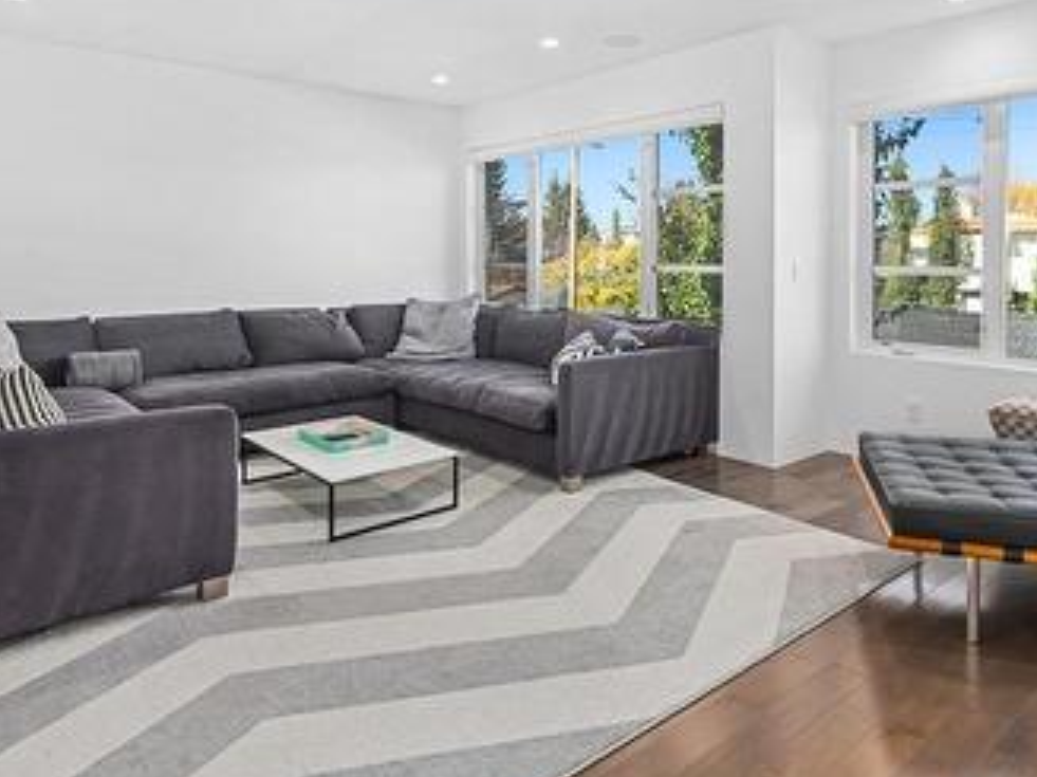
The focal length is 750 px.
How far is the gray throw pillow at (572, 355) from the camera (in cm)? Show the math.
Edge pixels: (548, 380), (606, 346)
Real size ~ 36.6 cm
Apparent size = sqrt((606 - 548)**2 + (380 - 346)**2) = 67 px
Depth = focal length * real size / apparent size = 750 * 36.6 / 67 = 409.7 cm
